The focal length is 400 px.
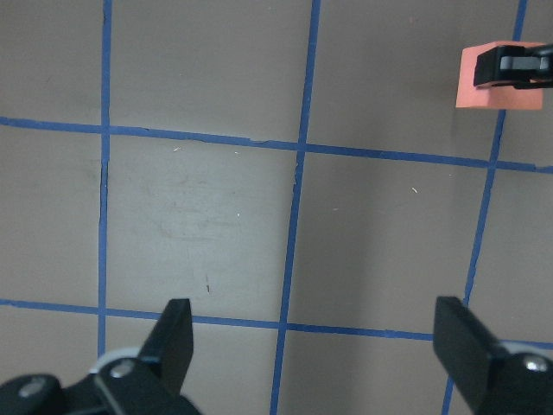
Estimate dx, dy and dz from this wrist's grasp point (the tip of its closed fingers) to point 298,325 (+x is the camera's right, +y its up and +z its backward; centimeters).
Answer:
(0.9, -12.2, -38.5)

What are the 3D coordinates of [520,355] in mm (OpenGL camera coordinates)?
(60, -38, -103)

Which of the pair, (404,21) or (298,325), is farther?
(298,325)

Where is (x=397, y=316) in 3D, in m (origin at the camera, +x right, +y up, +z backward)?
(0.152, -0.148, -0.543)

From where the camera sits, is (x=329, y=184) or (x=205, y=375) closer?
(x=329, y=184)

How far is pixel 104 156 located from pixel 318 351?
14.88 inches

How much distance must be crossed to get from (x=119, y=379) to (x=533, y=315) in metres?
0.60

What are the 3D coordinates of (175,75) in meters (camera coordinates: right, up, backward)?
(-0.128, 0.155, -0.481)

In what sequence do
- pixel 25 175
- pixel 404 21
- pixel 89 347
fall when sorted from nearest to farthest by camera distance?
pixel 404 21
pixel 25 175
pixel 89 347

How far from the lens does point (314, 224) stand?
20.37 inches

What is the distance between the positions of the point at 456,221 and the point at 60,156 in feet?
1.66

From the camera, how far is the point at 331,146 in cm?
49.9

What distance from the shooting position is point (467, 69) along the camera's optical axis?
0.42m

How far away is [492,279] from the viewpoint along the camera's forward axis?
53.5 cm

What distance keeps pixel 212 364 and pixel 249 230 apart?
197mm

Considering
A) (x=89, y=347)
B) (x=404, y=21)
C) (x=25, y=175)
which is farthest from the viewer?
(x=89, y=347)

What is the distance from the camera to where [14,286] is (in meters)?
0.53

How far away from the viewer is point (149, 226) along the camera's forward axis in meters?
0.52

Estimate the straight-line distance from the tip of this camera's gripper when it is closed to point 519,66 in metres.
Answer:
0.28

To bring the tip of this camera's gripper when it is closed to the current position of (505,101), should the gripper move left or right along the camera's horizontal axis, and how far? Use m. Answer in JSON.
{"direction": "right", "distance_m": 0.212}

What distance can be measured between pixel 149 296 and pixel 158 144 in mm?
199

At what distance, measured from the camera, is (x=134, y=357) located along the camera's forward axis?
0.11 meters

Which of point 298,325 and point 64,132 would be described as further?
point 298,325

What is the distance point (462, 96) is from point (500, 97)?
3.8 centimetres

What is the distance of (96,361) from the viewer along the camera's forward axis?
0.55 metres

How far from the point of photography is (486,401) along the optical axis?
8.0 centimetres

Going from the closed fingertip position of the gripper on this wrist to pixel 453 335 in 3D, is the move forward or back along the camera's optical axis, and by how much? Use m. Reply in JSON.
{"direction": "back", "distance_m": 0.032}
